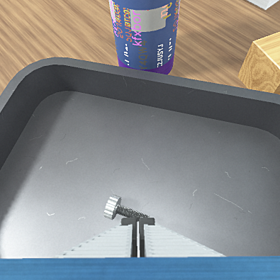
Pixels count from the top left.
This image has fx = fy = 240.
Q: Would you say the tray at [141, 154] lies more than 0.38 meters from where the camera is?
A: no
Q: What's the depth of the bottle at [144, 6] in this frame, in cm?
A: about 14.8 centimeters
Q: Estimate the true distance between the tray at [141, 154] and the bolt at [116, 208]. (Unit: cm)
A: about 4.4 centimeters
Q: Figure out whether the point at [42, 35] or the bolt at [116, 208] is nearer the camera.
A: the bolt at [116, 208]
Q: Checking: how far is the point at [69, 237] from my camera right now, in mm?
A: about 142 millimeters
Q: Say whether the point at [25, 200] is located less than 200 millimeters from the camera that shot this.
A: yes
